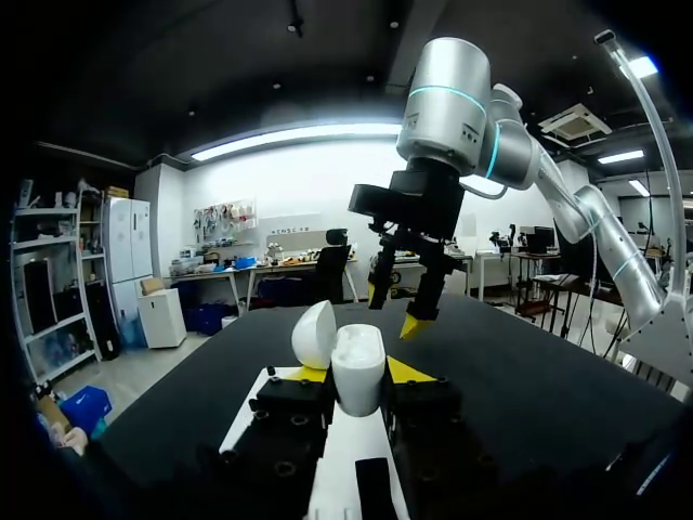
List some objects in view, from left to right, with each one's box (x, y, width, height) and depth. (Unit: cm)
1. white desk: [165, 269, 80, 47], 242.0 cm
2. white pegboard: [193, 199, 65, 46], 290.1 cm
3. blue plastic bin: [236, 257, 20, 13], 256.2 cm
4. white desk: [238, 259, 120, 47], 242.1 cm
5. black office chair: [314, 230, 37, 74], 203.7 cm
6. white desk: [393, 253, 80, 43], 225.6 cm
7. white desk: [476, 251, 24, 51], 263.0 cm
8. black computer monitor: [526, 226, 28, 27], 210.0 cm

